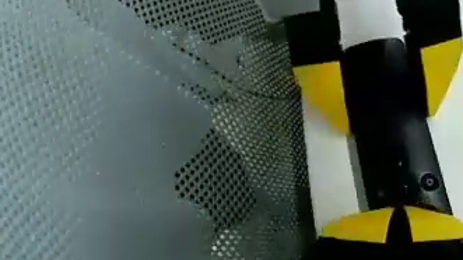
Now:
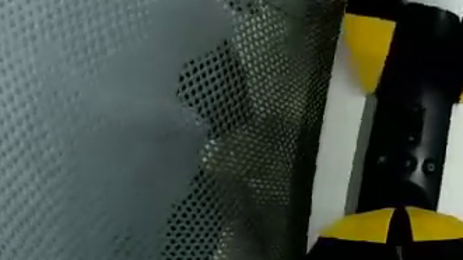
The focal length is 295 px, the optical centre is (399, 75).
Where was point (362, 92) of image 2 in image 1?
[341, 135]
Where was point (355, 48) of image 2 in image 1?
[315, 97]
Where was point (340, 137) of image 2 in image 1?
[329, 185]
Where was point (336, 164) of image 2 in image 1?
[332, 210]
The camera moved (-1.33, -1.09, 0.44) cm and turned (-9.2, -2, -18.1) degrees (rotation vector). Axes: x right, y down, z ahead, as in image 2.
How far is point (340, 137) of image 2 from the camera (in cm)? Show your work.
Match in image 1: (329, 185)
Lens distortion: too large to triangulate
Depth by eye ≈ 14.2 cm
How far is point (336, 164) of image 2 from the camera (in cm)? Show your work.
Match in image 1: (332, 210)
Lens distortion: too large to triangulate
Depth by eye ≈ 13.8 cm
